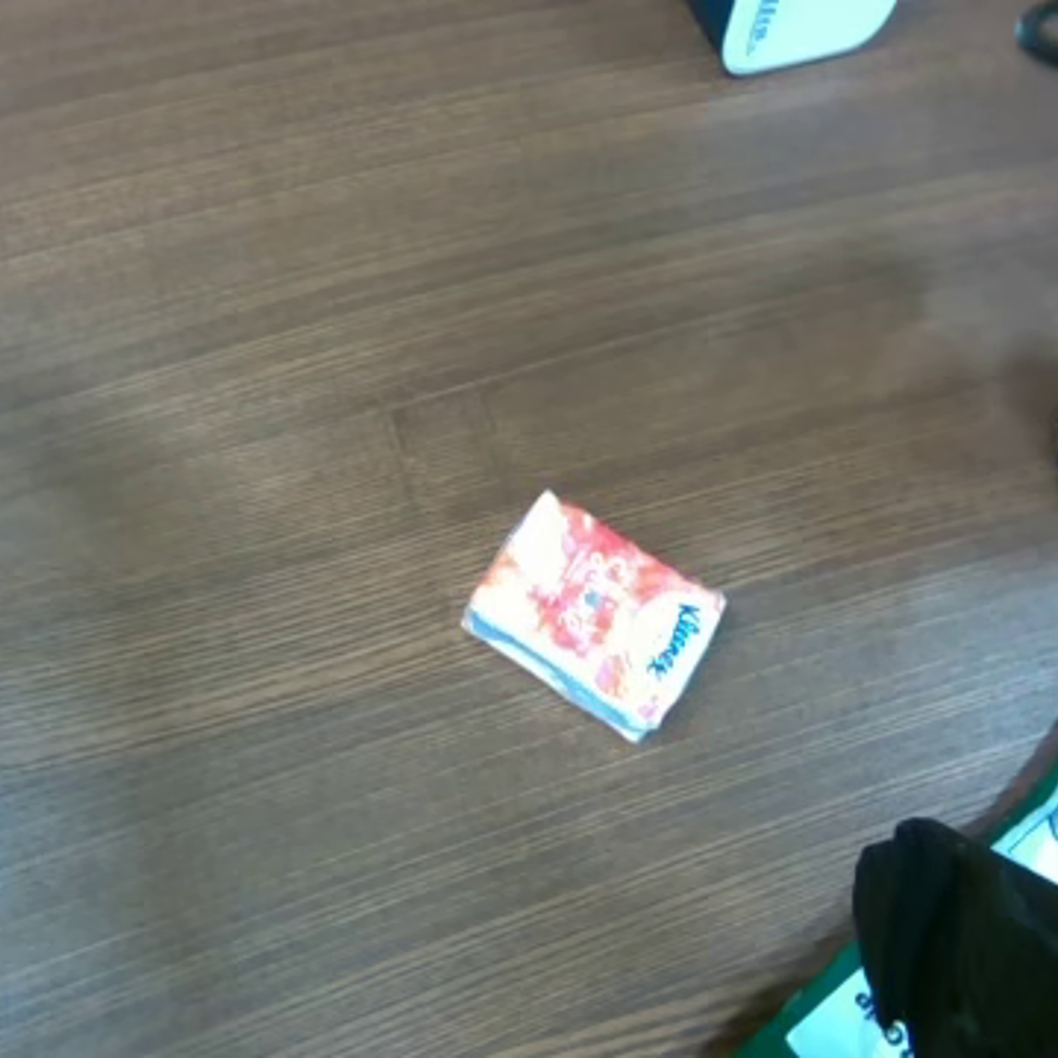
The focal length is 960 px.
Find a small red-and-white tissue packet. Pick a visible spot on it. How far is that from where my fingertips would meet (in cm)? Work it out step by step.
Where the fingertips would meet: pixel (419, 869), depth ≈ 9.5 cm
Small red-and-white tissue packet: pixel (592, 612), depth ≈ 31.6 cm
Forward = object depth - fingertip depth = 31.6 - 9.5 = 22.1 cm
Right of the fingertips ≈ 5.5 cm
Down from the fingertips ≈ -0.7 cm
Distance = sqrt(forward^2 + right^2 + down^2) = sqrt(22.1^2 + 5.5^2 + (-0.7)^2) = 22.8 cm
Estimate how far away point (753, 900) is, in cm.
31.2
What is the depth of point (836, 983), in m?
0.296
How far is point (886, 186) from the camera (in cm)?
42.3
